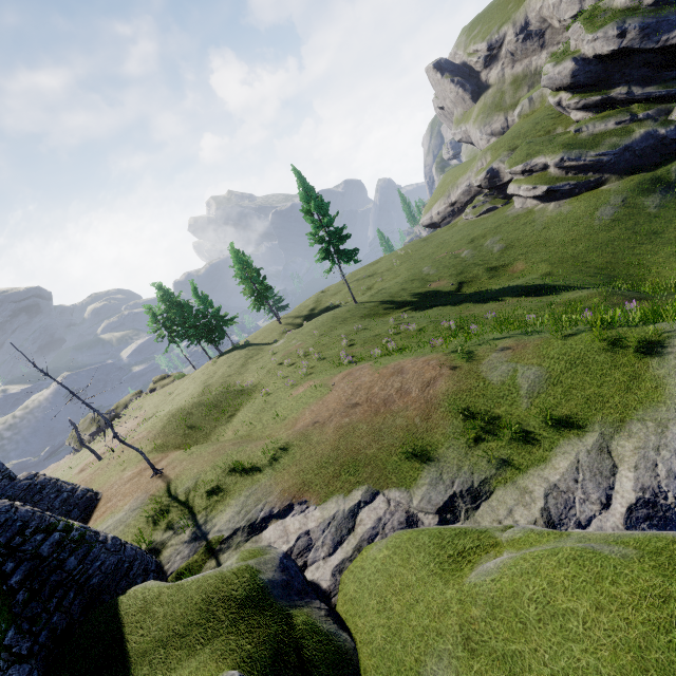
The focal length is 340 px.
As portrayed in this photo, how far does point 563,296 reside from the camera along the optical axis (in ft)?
75.4

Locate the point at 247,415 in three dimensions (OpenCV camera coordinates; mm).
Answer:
(-5878, 5053, 22000)

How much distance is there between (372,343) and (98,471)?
20.2 metres

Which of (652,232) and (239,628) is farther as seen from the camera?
(652,232)

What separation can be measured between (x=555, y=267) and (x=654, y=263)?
6.32 m

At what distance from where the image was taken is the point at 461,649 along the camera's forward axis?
5633mm

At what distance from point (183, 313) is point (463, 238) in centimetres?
3948

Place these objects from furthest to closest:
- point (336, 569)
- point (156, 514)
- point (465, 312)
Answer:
1. point (465, 312)
2. point (156, 514)
3. point (336, 569)

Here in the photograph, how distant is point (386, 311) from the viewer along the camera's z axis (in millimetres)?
33656

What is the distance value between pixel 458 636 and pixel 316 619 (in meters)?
3.46

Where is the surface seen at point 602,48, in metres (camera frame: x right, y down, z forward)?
(25.27, -27.69, 32.28)

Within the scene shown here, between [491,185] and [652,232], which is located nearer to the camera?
[652,232]

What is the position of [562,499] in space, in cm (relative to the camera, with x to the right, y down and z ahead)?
(571, 410, 860)

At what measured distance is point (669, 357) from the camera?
922cm

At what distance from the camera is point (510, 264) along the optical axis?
3319 centimetres

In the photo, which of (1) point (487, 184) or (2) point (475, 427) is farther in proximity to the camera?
(1) point (487, 184)

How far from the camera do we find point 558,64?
3631cm

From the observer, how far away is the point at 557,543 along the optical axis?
5938 millimetres

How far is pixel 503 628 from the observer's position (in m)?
5.33

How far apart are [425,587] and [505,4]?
89073 mm

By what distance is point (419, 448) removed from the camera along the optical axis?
466 inches

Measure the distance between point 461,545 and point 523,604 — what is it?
199cm

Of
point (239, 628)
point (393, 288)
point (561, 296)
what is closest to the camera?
point (239, 628)
